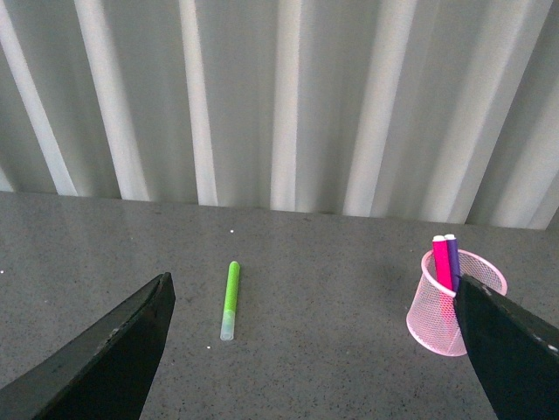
For the pink pen near 442,263, what's the left/right correction for the gripper?
It comes to 6.7 inches to the right.
How long is a straight line from the fingertips to the green marker near 229,299?
My estimate: 14.8 inches.
How far ahead of the fingertips, along the gripper's axis, is the pink pen near 442,263?
8.9 inches forward.
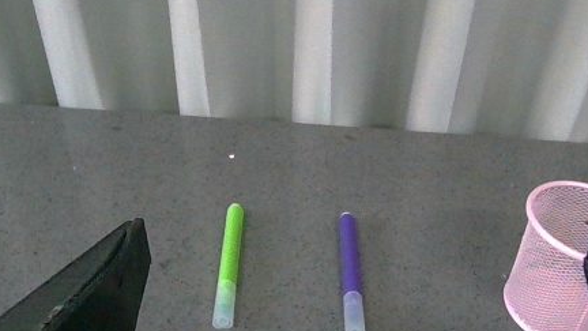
How long is a straight line from the fingertips to the purple pen near 350,274?
My estimate: 14.4 inches.
